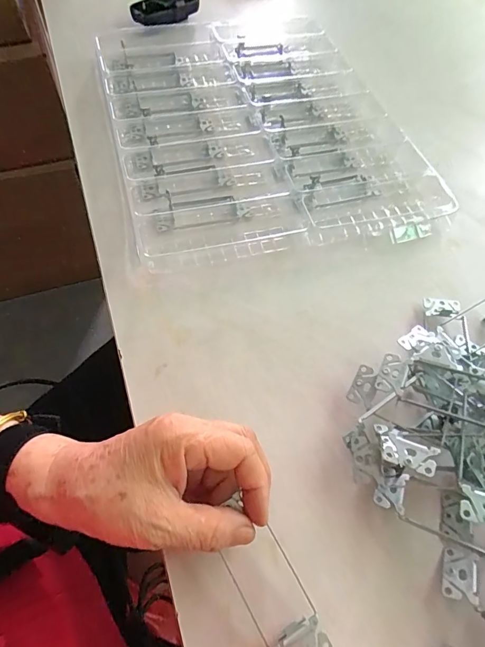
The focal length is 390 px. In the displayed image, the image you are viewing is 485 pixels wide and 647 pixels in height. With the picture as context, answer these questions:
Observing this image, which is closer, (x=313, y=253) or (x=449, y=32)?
(x=313, y=253)

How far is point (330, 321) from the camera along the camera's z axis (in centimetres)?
36.3

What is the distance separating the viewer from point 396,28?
2.101 ft

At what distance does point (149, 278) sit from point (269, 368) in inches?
5.65

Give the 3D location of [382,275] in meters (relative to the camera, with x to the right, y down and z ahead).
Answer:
(0.141, -0.049, 0.392)

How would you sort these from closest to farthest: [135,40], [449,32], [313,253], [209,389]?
[209,389], [313,253], [135,40], [449,32]

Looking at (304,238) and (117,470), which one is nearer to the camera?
(117,470)

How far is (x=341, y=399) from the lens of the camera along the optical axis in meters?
0.327

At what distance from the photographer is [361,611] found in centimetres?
25.2

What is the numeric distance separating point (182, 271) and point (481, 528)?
321 millimetres

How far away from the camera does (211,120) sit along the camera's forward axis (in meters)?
0.490

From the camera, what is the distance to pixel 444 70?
23.27 inches

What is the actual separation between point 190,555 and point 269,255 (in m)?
0.269

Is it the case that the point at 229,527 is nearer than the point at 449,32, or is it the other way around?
the point at 229,527

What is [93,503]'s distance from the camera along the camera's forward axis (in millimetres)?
221

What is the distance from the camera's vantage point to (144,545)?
220 millimetres

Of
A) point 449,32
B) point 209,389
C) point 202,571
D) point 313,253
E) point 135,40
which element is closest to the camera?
point 202,571

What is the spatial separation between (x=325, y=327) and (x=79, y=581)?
0.305 meters

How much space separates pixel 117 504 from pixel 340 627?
163 mm

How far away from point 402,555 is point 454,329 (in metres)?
0.206

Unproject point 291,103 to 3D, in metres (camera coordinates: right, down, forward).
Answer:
(0.064, -0.287, 0.508)

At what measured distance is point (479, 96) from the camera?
56.5 cm

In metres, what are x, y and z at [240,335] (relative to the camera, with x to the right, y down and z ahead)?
(-0.002, 0.011, 0.351)
